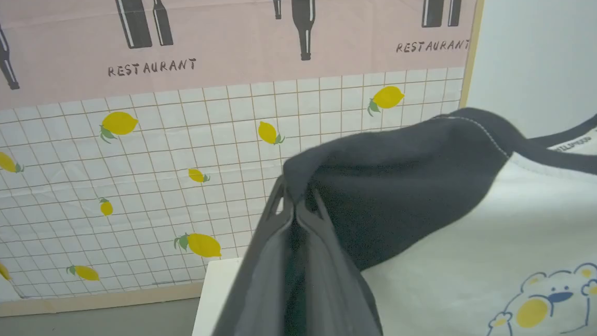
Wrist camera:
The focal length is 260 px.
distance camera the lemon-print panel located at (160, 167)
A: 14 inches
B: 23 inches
B

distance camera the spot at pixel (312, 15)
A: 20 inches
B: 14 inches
A

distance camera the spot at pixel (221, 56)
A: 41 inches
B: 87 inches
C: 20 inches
C

